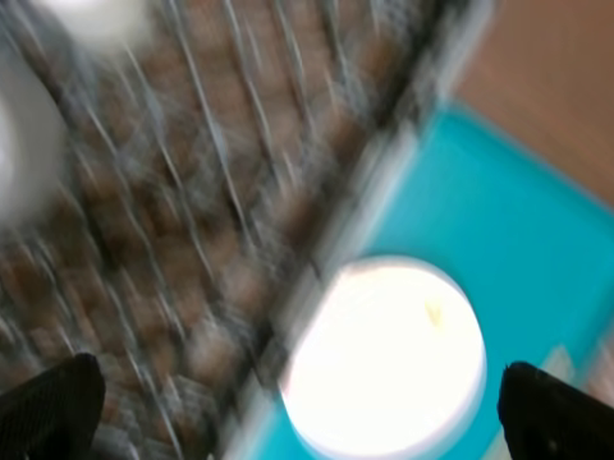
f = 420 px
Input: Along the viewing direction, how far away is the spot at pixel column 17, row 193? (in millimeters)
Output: About 240 mm from the camera.
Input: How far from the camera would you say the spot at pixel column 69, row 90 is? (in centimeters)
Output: 29.0 cm or so.
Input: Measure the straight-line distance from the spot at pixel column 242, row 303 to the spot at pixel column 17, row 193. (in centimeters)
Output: I'd say 17.8 cm.
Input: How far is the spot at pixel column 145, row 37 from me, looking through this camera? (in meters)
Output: Close to 0.283 m.
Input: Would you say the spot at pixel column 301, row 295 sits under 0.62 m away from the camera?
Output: Yes
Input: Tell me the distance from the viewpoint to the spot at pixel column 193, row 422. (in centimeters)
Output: 35.1 cm or so.
